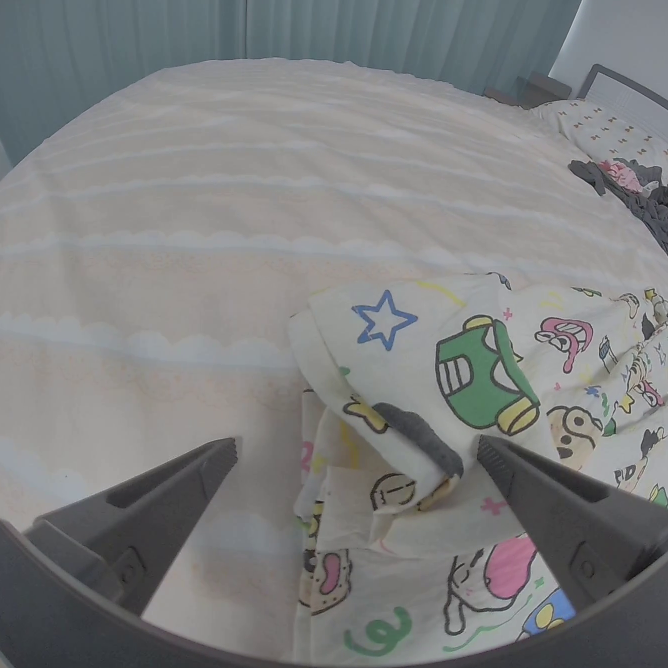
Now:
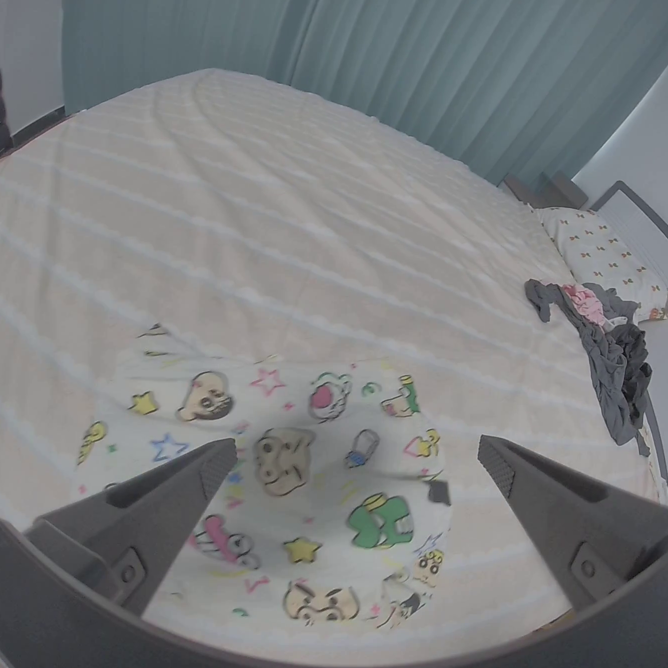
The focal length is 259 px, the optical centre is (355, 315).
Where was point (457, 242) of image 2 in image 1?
[503, 136]
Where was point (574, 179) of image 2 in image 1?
[551, 75]
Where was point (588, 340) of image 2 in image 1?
[636, 208]
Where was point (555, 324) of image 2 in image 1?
[610, 196]
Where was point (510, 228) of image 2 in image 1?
[525, 125]
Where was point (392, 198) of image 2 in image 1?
[427, 109]
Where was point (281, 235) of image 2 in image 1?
[366, 141]
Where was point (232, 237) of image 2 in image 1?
[317, 148]
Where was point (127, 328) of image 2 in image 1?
[247, 259]
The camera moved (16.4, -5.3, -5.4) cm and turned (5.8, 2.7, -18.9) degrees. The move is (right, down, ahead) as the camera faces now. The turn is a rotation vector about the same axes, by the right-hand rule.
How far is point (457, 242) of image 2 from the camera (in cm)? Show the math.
Same point in image 1: (503, 136)
Lens distortion: too large to triangulate
Depth by eye: about 52.8 cm
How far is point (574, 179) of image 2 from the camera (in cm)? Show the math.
Same point in image 1: (551, 75)
Lens distortion: too large to triangulate
Depth by eye: about 118.5 cm
